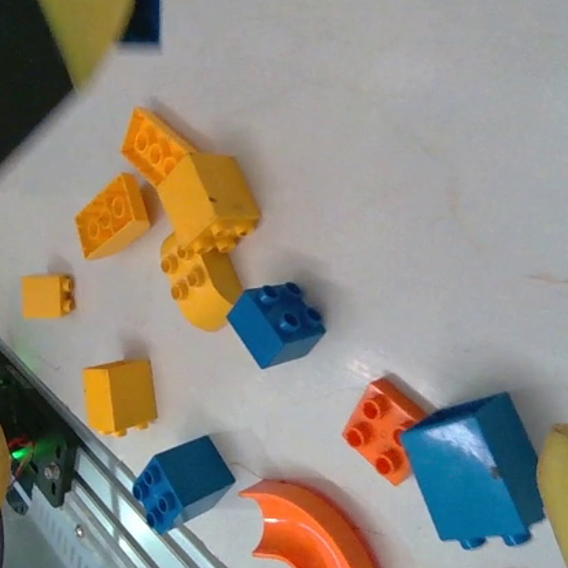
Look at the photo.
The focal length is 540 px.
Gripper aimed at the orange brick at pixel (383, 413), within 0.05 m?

No.

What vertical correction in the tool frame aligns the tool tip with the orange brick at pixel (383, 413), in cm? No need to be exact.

Down by 9 cm.

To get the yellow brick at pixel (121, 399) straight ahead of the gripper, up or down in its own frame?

Down.

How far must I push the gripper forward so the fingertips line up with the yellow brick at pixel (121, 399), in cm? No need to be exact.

18 cm.

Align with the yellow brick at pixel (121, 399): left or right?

Left.

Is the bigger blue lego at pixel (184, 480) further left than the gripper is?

Yes.

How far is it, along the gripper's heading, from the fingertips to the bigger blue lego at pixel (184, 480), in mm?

130 mm.

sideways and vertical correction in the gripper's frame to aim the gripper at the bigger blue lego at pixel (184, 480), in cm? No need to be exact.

Left by 5 cm and down by 16 cm.

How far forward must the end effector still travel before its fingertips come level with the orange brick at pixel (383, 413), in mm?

100 mm.

